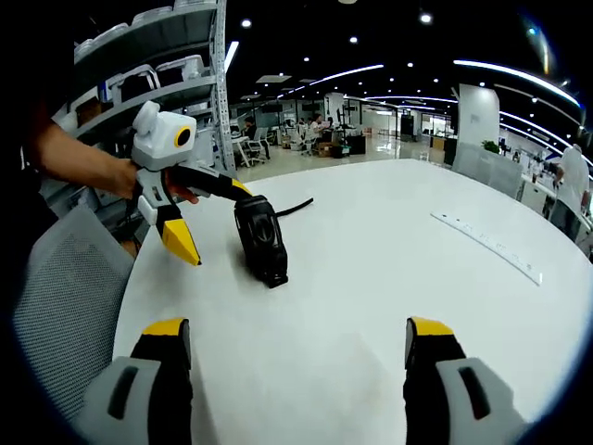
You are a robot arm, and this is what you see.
Q: How far off is pixel (x=339, y=126) from whoever took this picture? Measure in cm. Return JSON.
A: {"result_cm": 473.2}
Q: Need depth of pixel (x=321, y=368) from the camera. Measure in cm. Return JSON.
A: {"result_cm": 13.3}
Q: From the camera, how far is pixel (x=262, y=331)? Measure in cm. Return JSON.
A: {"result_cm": 16.8}
Q: For pixel (x=135, y=267) and pixel (x=340, y=329), whose distance to the camera is larger? Return JSON.
A: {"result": "pixel (x=135, y=267)"}
Q: What's the depth to pixel (x=399, y=201)? Measure in cm. Return JSON.
A: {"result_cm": 40.7}
Q: From this vantage point, how far off is pixel (x=257, y=231)? Measure in cm. Return JSON.
A: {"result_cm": 20.9}
